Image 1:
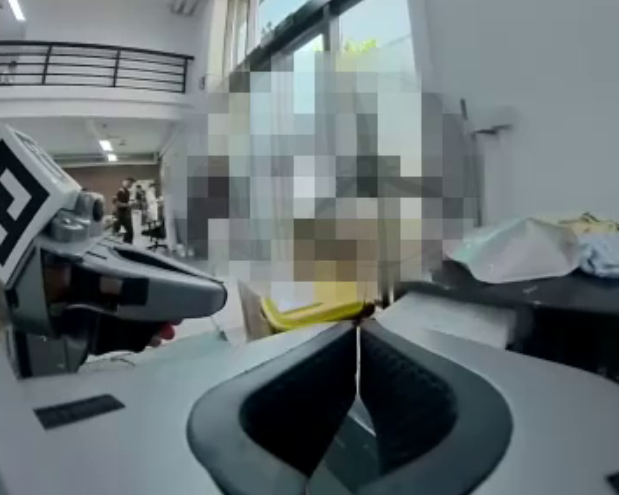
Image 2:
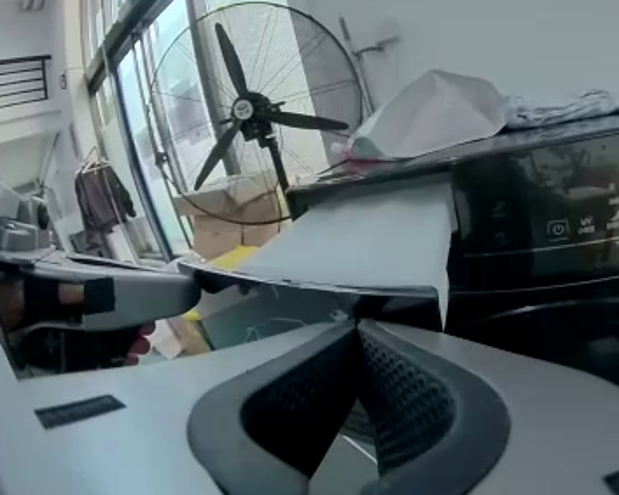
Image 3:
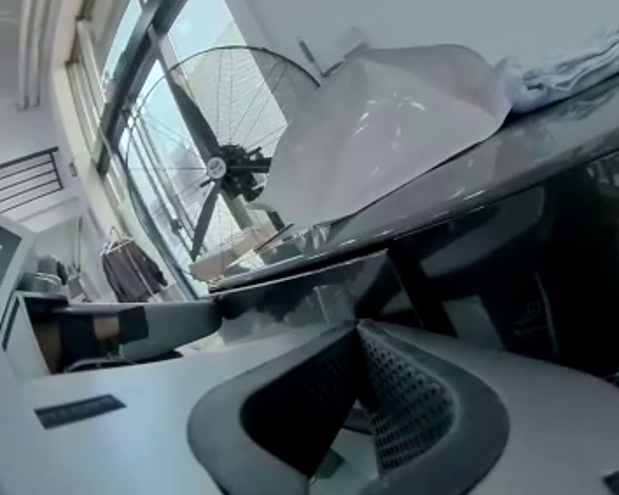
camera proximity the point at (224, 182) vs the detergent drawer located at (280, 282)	the detergent drawer located at (280, 282)
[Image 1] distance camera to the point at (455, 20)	0.744 meters
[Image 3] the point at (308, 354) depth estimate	0.089 meters
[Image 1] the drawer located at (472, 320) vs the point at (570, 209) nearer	the drawer located at (472, 320)
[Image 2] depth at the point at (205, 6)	1.404 meters
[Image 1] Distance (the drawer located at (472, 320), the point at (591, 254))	0.208 meters
